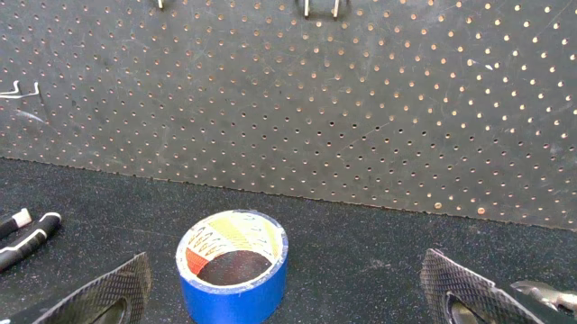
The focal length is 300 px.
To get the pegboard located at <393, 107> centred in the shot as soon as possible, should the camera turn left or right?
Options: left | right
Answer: right
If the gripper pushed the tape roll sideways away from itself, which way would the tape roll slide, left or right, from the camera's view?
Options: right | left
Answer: left
